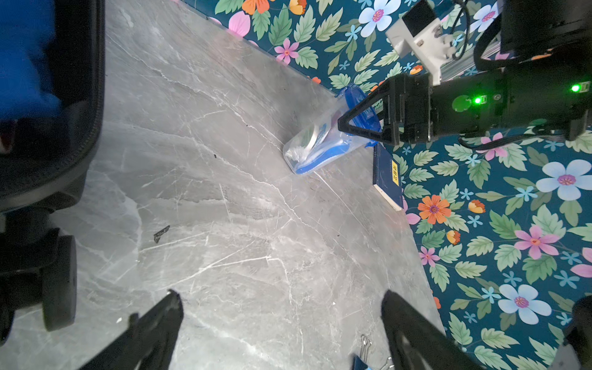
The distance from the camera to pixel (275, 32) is 44.6 cm.
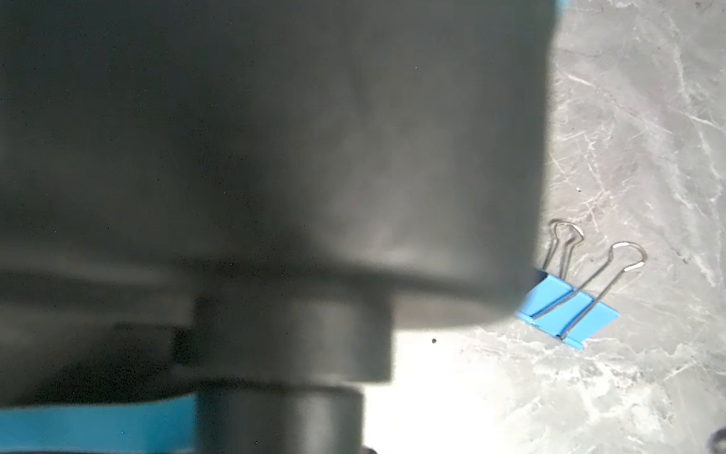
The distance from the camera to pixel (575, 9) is 35.9 cm.
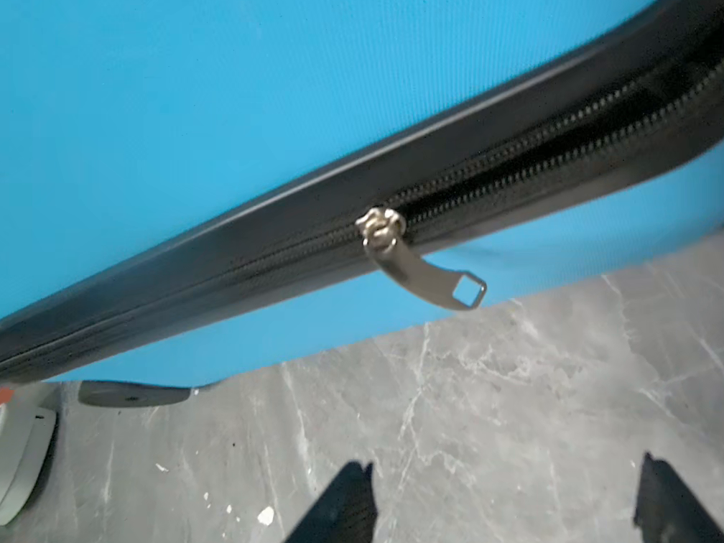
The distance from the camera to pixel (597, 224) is 13.3 cm.
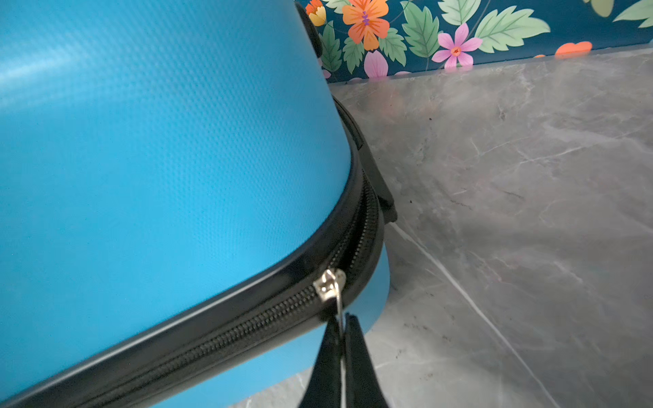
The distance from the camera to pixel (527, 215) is 19.5 cm.
